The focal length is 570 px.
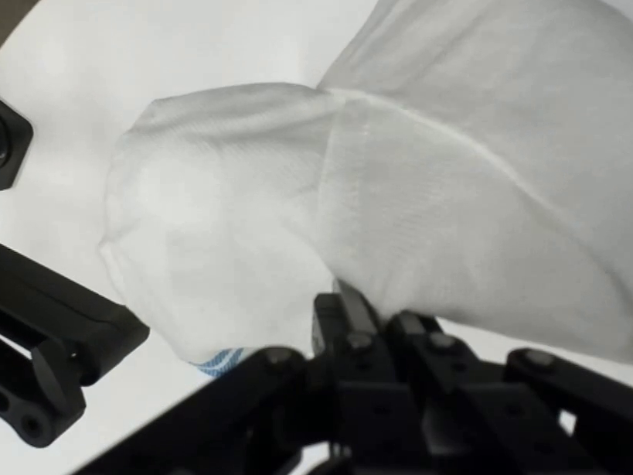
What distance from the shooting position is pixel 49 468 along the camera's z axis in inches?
23.58

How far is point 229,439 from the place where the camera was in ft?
0.318

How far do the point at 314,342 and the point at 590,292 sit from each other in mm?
78

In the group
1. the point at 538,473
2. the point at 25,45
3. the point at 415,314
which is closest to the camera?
the point at 538,473

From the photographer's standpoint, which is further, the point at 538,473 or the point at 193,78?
the point at 193,78

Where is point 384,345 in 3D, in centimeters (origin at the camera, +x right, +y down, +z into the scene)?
(1.5, 2.4, 12.8)

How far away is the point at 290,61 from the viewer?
44.7 centimetres

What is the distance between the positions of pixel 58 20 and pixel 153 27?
0.093m

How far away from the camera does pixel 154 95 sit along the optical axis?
0.479 metres

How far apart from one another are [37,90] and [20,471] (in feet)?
1.399

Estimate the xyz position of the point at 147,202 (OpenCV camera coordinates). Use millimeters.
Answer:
(-57, -12, 187)

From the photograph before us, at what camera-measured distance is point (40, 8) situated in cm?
48.3

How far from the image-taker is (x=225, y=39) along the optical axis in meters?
0.455

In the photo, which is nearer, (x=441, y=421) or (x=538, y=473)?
(x=538, y=473)

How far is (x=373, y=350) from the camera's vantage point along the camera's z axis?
0.126 m

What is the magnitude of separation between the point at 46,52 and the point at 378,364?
0.490 meters

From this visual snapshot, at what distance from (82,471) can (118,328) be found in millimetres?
223

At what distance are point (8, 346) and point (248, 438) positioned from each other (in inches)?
8.91

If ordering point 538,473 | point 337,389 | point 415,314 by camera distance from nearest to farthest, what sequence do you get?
1. point 538,473
2. point 337,389
3. point 415,314

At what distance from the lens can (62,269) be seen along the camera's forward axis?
541 millimetres

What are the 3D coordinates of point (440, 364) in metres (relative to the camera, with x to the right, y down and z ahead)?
(0.026, 0.027, 0.122)

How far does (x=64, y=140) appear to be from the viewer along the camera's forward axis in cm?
50.9
